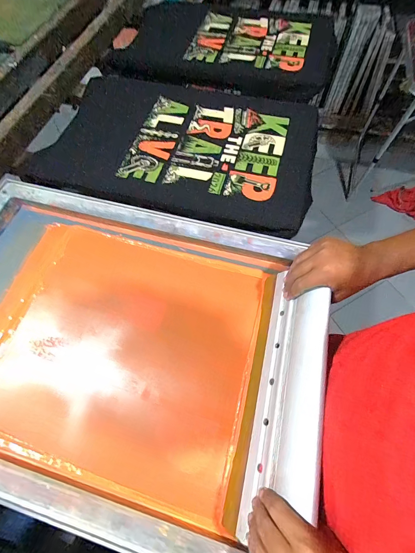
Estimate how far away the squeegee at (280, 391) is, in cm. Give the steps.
Opposite edges: (286, 272), (243, 544)
Physical size ≈ 36.3 cm
Size in the image = √((286 - 243)² + (544 - 272)²) = 275 px
Focal length ≈ 270 px
Distance from the camera = focal length · physical size / size in the image = 270 · 36.3 / 275 = 35.6 cm
